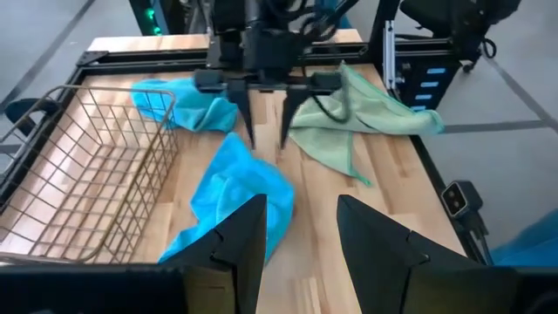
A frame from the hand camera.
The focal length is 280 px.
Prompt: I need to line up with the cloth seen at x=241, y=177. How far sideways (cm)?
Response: left by 8

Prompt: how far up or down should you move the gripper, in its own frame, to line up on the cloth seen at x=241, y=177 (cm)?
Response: down by 13

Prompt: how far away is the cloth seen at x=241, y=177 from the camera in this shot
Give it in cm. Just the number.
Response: 47

